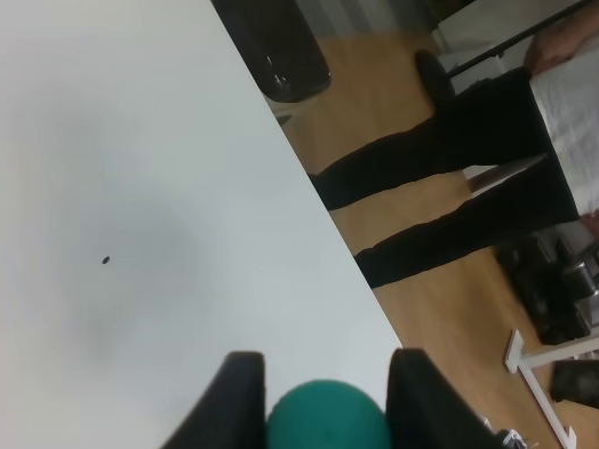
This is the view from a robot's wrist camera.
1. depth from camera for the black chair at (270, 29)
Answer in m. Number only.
1.28
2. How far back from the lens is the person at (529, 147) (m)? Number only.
1.38
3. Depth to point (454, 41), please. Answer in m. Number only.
3.24
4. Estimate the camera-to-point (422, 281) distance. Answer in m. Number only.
1.99
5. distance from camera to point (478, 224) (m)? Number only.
1.41
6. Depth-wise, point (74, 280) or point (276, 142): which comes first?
point (74, 280)
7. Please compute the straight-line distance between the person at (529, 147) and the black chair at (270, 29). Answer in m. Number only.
0.56
